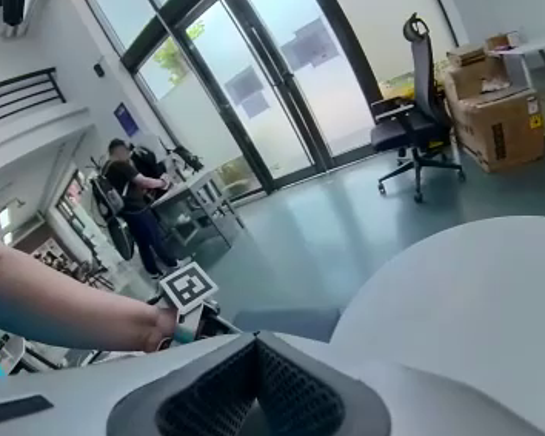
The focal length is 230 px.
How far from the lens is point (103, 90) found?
2.378 metres

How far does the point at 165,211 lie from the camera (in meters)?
2.344

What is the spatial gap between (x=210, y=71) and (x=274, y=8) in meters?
0.951

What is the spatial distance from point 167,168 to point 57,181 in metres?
3.314

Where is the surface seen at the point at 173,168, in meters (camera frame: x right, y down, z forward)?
(-1.144, -0.571, 2.513)

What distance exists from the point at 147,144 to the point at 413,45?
115.59 inches

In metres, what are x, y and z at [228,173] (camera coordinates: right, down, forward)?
(-0.568, -0.583, 2.947)

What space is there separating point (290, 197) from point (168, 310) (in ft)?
7.359

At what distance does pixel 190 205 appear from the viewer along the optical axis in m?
2.374

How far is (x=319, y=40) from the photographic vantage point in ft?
6.022

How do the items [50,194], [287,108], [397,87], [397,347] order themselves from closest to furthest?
1. [397,347]
2. [397,87]
3. [287,108]
4. [50,194]

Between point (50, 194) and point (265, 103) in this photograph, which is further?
point (50, 194)

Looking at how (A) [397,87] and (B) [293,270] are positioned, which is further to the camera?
(A) [397,87]

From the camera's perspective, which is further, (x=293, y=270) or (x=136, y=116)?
(x=136, y=116)

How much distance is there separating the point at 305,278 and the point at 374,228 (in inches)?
21.52

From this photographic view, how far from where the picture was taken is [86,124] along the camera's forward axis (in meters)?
2.661

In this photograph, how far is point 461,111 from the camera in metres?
1.313

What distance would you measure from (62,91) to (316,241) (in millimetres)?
4182

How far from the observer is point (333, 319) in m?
0.591

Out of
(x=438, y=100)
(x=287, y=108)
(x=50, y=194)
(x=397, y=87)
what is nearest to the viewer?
(x=438, y=100)

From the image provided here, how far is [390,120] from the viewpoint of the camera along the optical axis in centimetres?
159.8

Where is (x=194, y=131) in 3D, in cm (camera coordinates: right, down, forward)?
(-97.7, -109.2, 273.4)

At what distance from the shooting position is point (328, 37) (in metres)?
1.797
